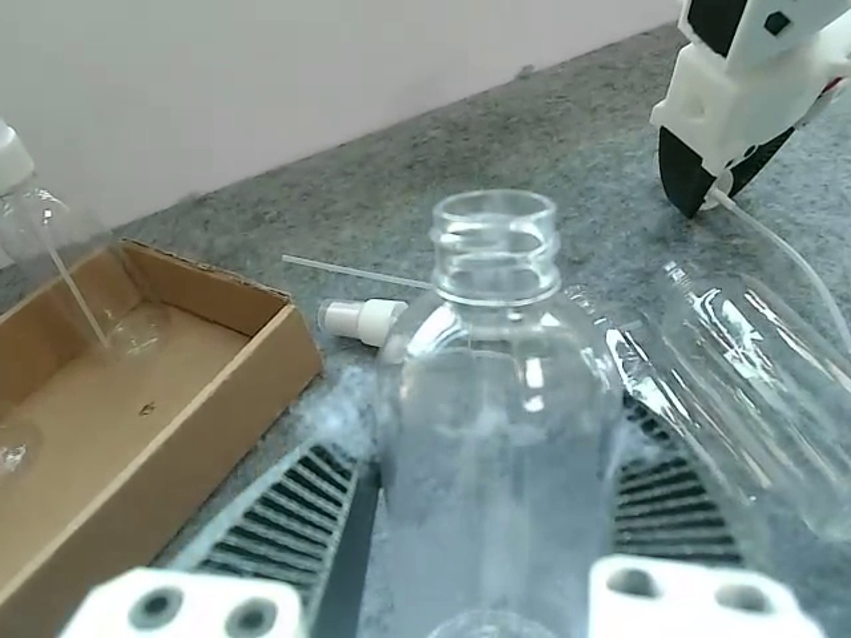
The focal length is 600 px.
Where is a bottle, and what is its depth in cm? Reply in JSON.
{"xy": [63, 249], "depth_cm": 27.7}
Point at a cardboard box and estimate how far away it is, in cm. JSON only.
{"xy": [234, 335], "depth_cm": 31.1}
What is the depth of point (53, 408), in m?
0.302
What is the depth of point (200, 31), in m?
0.372
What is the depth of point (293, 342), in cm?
25.7
